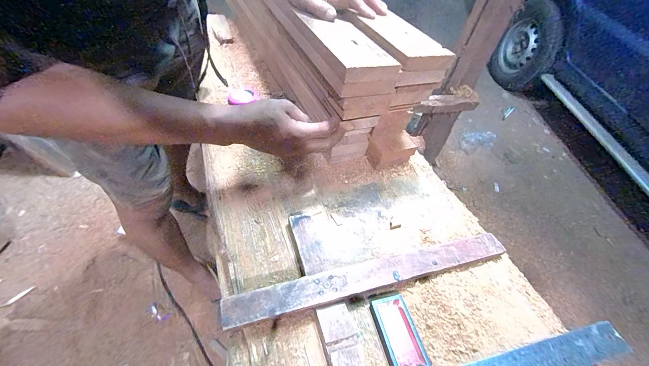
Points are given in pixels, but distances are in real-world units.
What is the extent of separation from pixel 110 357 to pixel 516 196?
2.01 m

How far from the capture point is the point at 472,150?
1.87m

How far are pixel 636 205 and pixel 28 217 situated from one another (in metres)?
2.98

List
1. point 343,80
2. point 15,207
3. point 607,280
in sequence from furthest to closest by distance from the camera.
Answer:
point 607,280 > point 15,207 > point 343,80

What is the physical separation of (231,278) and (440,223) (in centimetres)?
32.5

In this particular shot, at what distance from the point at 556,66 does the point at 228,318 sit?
250.3cm

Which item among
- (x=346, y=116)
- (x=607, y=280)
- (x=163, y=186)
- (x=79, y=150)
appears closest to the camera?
(x=346, y=116)

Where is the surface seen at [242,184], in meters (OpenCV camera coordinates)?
(-0.139, 0.003, 0.479)

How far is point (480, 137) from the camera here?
1920 mm

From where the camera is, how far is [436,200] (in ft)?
1.63

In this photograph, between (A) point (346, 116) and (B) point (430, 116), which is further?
(B) point (430, 116)

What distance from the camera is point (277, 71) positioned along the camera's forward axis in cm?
69.3

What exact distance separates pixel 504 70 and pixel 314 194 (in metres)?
2.61

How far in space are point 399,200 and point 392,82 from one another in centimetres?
19.8

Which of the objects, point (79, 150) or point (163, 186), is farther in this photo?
point (163, 186)

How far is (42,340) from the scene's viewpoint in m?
0.83

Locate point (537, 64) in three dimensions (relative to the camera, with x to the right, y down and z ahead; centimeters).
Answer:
(155.8, -86.6, 207.5)

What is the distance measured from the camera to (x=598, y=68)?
1.64 m

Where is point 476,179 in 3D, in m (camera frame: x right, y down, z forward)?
(0.922, -0.023, 1.723)

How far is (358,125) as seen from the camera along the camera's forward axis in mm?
458

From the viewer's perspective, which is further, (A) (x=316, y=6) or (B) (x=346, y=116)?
(A) (x=316, y=6)

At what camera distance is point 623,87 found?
1526 millimetres

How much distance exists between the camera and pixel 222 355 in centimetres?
84.3
